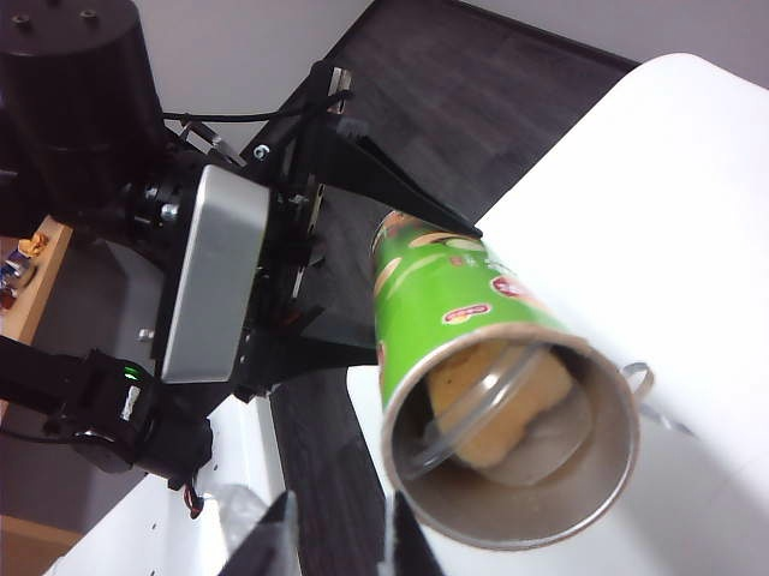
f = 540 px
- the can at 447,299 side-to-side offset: Right 25 mm
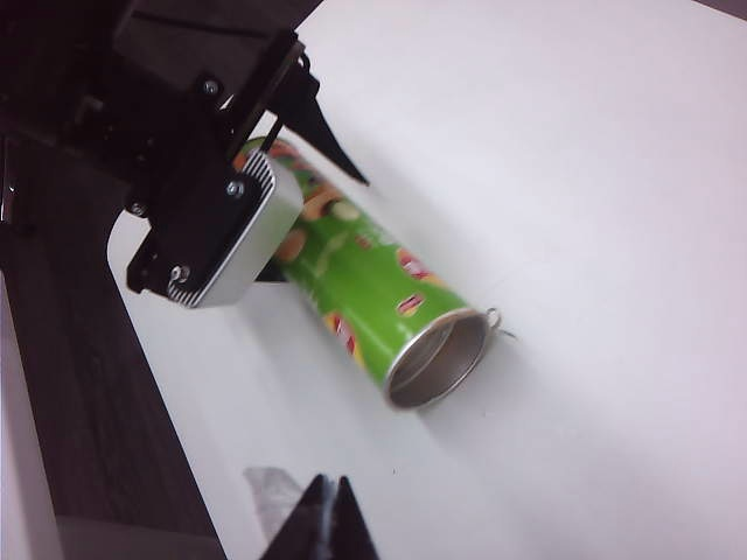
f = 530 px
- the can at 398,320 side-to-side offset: Right 15 mm
